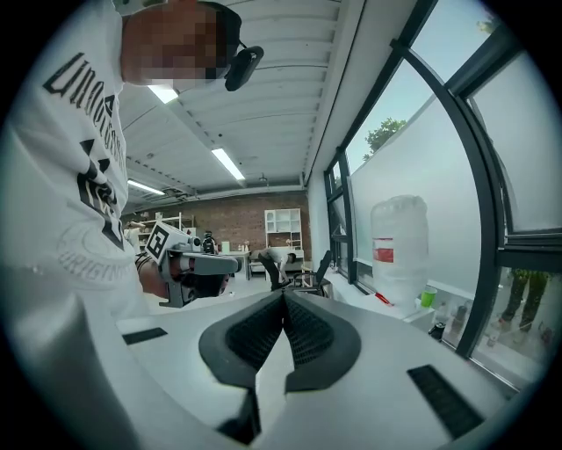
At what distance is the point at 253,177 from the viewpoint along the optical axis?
3635 millimetres

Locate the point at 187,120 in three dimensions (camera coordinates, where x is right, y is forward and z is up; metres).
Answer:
(-1.310, 1.286, 1.433)

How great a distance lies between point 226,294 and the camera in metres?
2.509

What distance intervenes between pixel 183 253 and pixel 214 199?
446.9cm

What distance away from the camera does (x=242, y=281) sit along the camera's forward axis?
3308 mm

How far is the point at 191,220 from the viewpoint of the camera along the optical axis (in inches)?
156.00

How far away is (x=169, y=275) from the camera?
17.7 centimetres

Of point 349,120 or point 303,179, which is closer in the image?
point 349,120

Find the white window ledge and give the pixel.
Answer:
(458,291)

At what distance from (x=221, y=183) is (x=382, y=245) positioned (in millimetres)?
4181

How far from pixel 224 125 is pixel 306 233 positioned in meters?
3.256

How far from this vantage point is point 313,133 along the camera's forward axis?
199.3 centimetres

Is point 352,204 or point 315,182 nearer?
point 352,204

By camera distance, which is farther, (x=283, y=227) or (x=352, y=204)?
(x=283, y=227)

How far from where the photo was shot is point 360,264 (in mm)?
1777

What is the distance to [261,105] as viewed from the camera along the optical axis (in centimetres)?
140.5

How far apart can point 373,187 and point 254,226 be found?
3323 millimetres

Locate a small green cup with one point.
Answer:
(427, 296)

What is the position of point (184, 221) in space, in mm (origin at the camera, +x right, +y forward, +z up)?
(-3402, 3958, 134)

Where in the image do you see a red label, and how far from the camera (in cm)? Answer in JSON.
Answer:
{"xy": [385, 254], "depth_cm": 46.4}
